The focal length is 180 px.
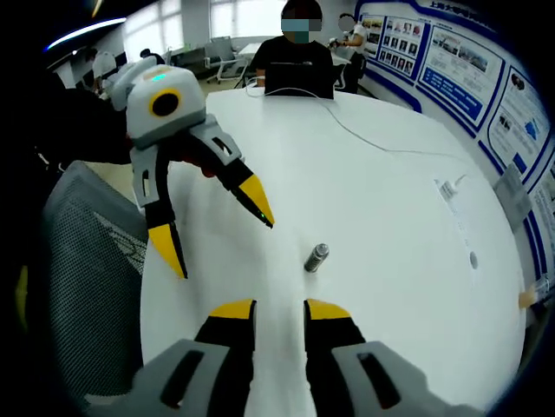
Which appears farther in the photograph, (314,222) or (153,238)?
(314,222)

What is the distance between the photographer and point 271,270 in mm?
207

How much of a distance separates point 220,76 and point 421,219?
2.243 metres

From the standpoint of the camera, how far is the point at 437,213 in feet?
0.877

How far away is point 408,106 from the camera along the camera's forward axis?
6.044ft

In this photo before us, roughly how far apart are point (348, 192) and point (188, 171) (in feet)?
0.901

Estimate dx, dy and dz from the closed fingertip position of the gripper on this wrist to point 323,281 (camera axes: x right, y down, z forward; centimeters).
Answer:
(4.6, 1.6, 7.6)

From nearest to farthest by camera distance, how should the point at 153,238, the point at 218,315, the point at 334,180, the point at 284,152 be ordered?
the point at 218,315
the point at 153,238
the point at 334,180
the point at 284,152

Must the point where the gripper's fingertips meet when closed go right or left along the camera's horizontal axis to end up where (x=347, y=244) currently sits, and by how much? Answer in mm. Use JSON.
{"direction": "right", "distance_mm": 84}

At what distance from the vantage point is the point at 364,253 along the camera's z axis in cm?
22.2

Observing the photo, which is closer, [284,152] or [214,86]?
[284,152]

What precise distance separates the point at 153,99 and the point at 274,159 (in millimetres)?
235

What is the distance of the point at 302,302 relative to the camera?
0.615 feet

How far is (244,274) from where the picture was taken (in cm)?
20.3

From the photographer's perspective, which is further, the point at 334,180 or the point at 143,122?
the point at 334,180

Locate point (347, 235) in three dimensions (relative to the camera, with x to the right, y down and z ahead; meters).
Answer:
(0.090, 0.028, 0.235)

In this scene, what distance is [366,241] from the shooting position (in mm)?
232

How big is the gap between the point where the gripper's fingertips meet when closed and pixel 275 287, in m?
0.073

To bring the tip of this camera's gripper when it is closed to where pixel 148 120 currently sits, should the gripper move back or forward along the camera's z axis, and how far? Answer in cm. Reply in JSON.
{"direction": "back", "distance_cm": 2.4}

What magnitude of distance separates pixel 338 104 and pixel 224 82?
10.121 feet

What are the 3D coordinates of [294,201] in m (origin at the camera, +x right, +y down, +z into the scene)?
(0.020, -0.020, 0.263)

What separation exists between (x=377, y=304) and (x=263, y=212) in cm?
17.7

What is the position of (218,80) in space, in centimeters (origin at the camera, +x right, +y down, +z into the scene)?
(-119.1, -255.3, 263.8)

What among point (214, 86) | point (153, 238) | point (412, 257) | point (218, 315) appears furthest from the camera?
point (214, 86)

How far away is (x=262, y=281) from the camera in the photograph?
0.651ft

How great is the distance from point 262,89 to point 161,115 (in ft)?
1.815

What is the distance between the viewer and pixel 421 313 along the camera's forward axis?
0.561 ft
